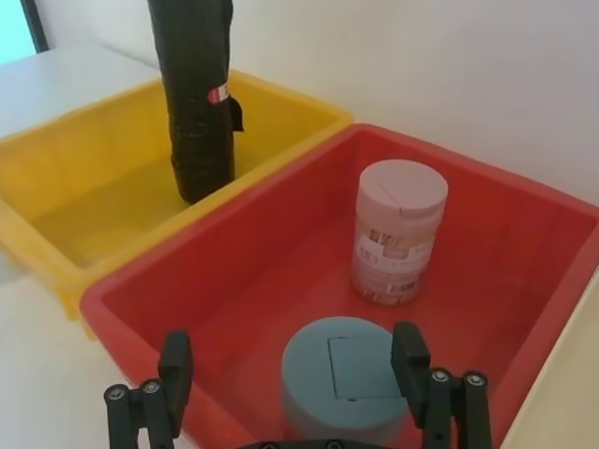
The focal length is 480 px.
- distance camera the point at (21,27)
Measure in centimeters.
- 84.6 cm
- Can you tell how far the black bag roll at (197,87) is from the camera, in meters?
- 0.324 m
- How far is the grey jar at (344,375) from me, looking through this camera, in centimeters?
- 17.4 cm
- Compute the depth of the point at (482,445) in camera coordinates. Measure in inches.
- 5.1 in
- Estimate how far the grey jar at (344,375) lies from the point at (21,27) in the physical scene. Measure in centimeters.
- 94.3 cm
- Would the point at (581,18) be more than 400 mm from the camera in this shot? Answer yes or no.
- no
